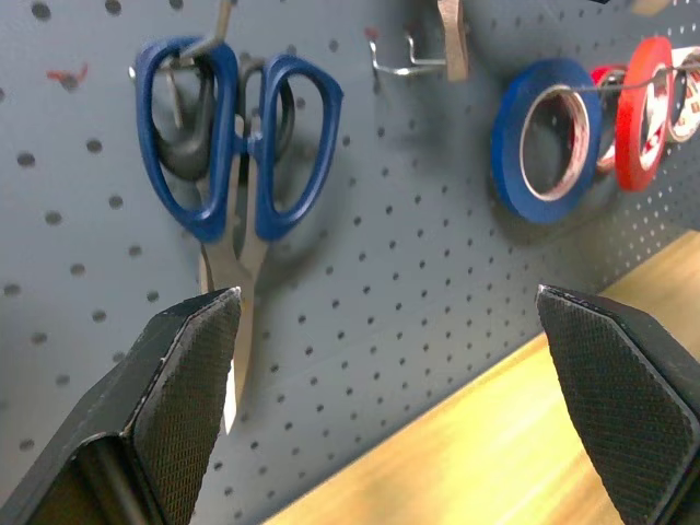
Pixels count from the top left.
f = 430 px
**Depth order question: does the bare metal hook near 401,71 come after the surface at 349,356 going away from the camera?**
No.

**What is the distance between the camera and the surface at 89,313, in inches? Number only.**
8

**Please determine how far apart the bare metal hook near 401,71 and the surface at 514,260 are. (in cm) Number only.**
19

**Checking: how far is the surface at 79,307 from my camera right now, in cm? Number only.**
20

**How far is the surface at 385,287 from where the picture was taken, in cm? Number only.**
29

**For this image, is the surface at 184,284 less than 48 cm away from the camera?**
Yes.

